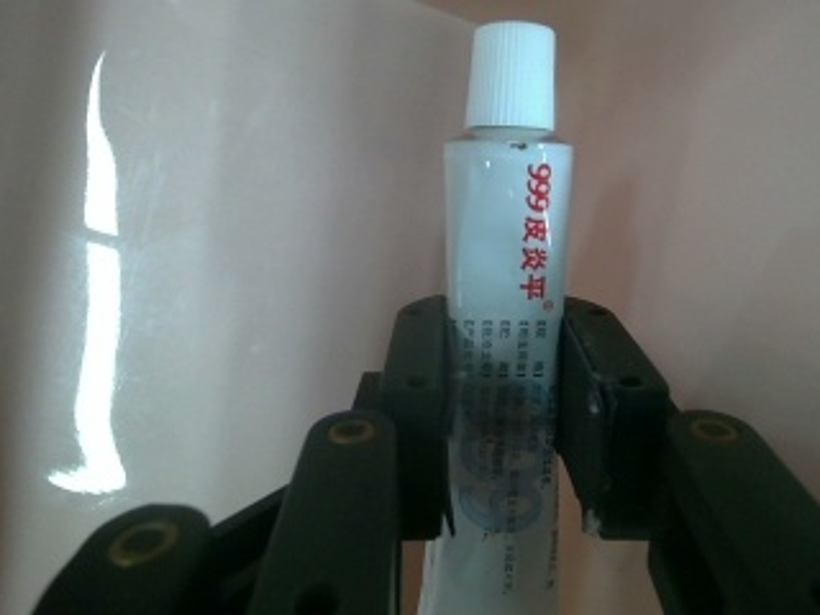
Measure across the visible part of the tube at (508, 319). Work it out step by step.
Physical size ≈ 1.9 cm
Edge pixels: (449, 318), (559, 321)
Size in pixels = √((559 - 449)² + (321 - 318)²) = 110 px
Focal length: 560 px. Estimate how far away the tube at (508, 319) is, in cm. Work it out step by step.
Depth = focal length × physical size / size in pixels = 560 × 1.9 / 110 = 9.7 cm
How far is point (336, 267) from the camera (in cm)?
15.6
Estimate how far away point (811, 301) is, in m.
0.084
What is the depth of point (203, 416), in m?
0.148
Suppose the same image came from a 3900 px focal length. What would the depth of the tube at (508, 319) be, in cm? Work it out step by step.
Depth = focal length × physical size / size in pixels = 3900 × 1.9 / 110 = 67.4 cm
